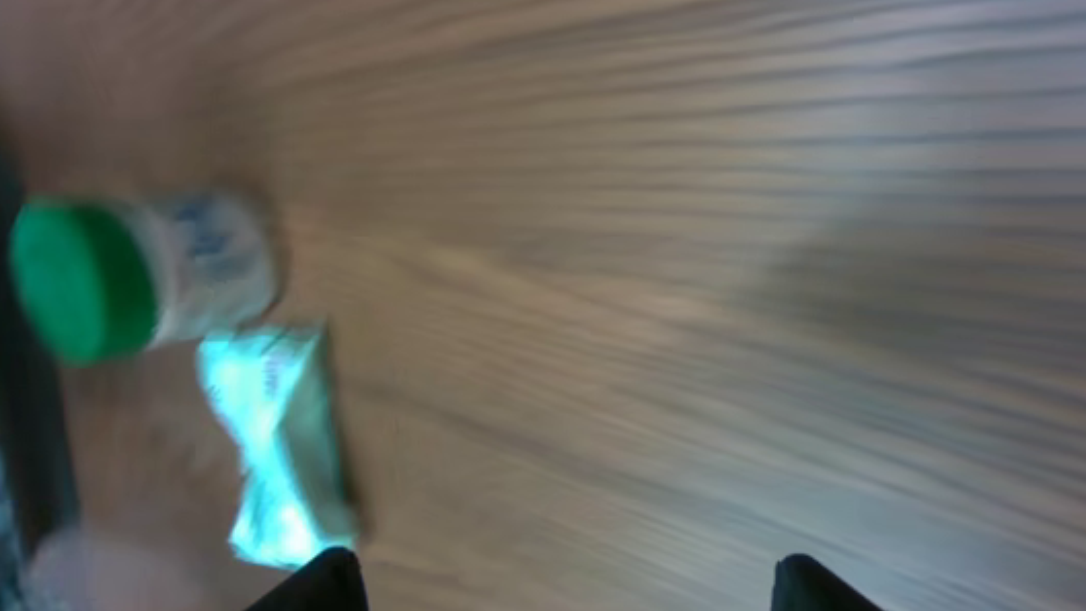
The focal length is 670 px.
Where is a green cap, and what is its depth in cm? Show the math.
Location: (85, 289)
Edge pixels: (67, 204), (99, 359)
Apparent span = √((99 − 67)² + (359 − 204)²) = 158 px
Real span ≈ 6.3 cm
Distance = focal length × real span ÷ apparent span = 670 × 6.3 ÷ 158 = 26.7 cm
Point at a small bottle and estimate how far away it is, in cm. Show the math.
Location: (140, 274)
Edge pixels: (141, 204), (147, 348)
Apparent span = √((147 − 141)² + (348 − 204)²) = 144 px
Real span ≈ 6.1 cm
Distance = focal length × real span ÷ apparent span = 670 × 6.1 ÷ 144 = 28.4 cm
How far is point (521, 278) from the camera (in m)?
0.257
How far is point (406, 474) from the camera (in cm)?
32.2
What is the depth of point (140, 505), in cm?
48.4
